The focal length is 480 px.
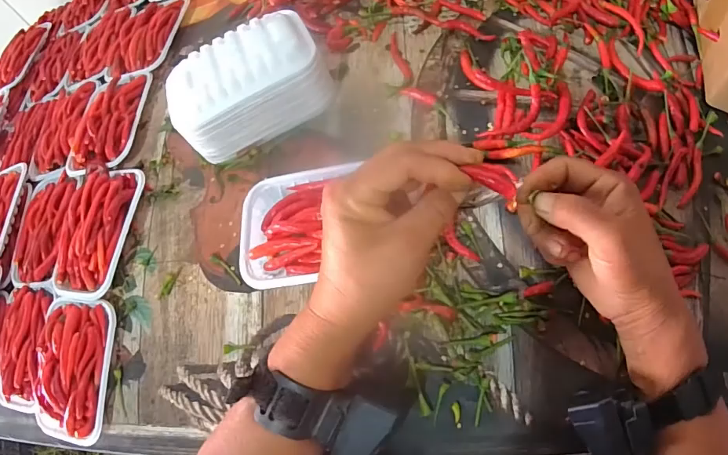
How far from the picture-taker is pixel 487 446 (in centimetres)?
29.6

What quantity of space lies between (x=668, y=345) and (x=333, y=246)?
0.675 feet

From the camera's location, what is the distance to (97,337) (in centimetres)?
37.8

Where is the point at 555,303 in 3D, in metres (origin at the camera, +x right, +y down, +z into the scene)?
(0.135, 0.050, 0.320)

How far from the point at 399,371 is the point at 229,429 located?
12.5 cm

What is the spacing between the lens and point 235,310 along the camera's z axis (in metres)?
0.38

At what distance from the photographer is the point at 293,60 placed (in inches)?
14.84

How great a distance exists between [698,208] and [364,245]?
0.917 ft

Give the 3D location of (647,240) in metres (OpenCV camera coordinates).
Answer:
(0.158, 0.001, 0.238)

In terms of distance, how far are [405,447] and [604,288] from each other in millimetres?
171

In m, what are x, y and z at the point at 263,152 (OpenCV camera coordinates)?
(-0.090, -0.070, 0.429)

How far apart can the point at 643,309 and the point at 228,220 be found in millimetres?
329

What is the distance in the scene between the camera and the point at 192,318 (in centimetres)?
38.5

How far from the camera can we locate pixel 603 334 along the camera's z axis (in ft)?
1.00

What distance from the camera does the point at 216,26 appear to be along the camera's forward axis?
0.52 m

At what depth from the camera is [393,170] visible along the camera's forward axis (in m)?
0.26

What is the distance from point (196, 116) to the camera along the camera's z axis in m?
0.38

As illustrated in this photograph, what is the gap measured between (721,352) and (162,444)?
457 mm
